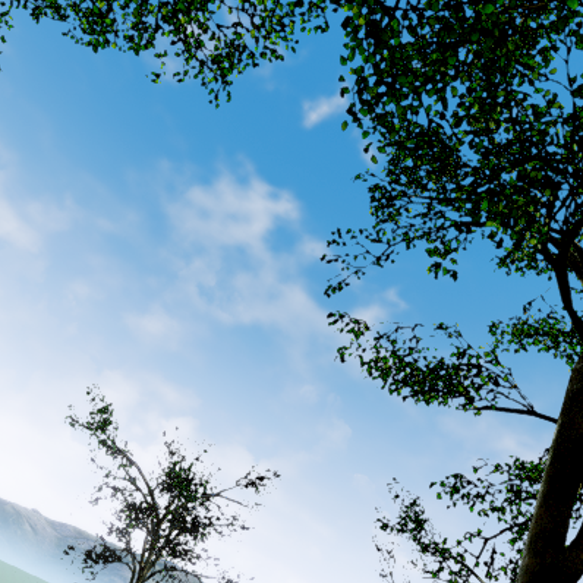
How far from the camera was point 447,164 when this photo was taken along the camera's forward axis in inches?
364

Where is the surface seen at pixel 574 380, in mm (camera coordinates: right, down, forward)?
(5173, 1558, 8328)

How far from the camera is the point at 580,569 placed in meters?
6.58

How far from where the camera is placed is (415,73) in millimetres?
8248

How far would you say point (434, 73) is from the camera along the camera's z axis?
812 centimetres

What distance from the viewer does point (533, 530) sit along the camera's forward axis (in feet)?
23.7

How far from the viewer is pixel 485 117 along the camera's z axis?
659 centimetres

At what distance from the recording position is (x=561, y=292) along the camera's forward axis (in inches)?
363

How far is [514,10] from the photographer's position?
8440 millimetres

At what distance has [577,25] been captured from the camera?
6.76 m
